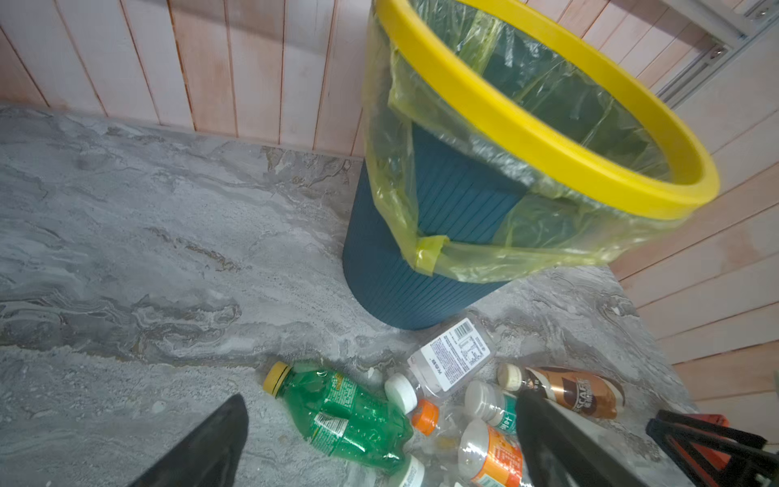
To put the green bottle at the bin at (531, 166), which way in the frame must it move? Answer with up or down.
Up.
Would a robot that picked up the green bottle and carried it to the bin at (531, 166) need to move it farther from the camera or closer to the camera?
Closer.
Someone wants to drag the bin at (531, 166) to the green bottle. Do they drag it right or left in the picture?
Left.
